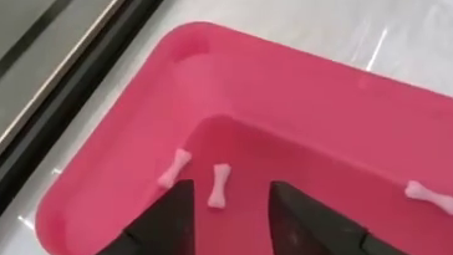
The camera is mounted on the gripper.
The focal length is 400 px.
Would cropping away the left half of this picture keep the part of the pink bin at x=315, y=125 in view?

yes

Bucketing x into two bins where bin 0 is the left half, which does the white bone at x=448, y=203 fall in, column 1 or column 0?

column 1

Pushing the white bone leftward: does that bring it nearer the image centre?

yes

